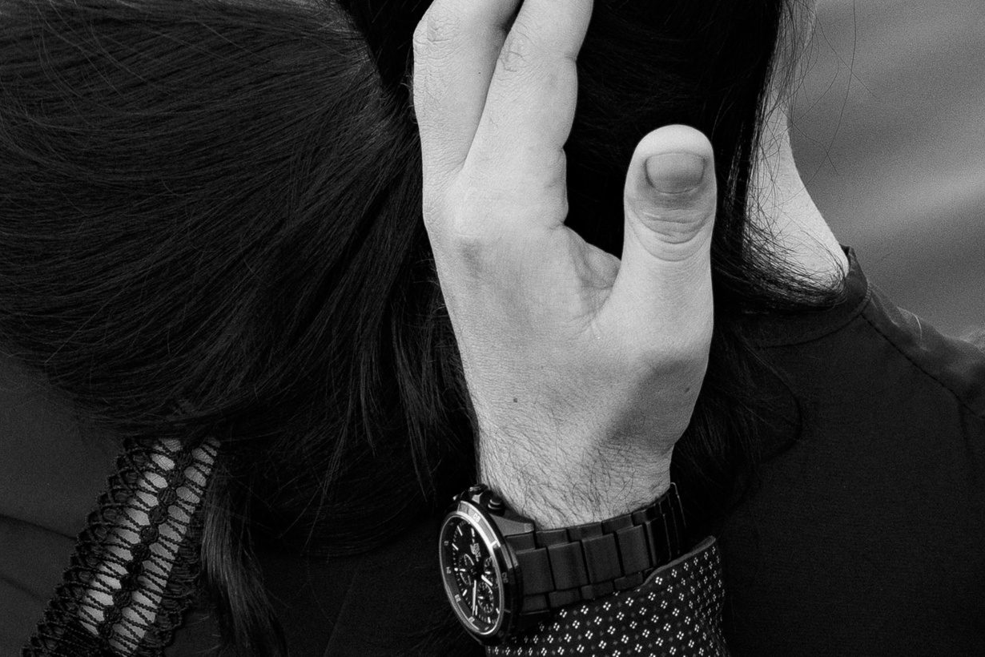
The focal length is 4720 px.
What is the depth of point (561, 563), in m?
1.308
